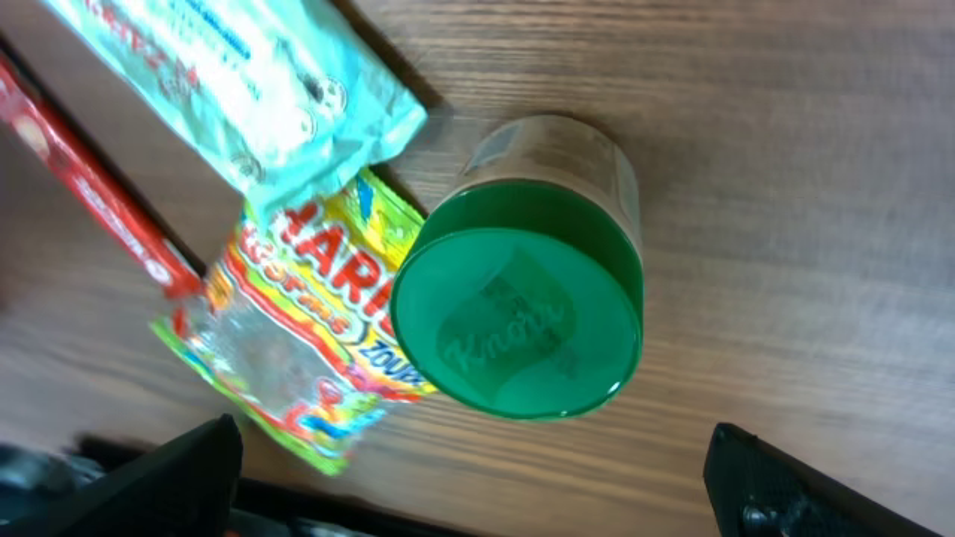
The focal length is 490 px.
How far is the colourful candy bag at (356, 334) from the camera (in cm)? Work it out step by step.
Physical size: about 12.0 cm
Edge pixels: (236, 231), (426, 394)
Apparent size = sqrt((426 - 236)^2 + (394 - 231)^2) = 250 px
Depth = focal length * physical size / apparent size = 490 * 12.0 / 250 = 23.5 cm
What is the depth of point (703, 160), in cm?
16.9
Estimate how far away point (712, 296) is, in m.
0.198
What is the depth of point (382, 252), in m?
0.213
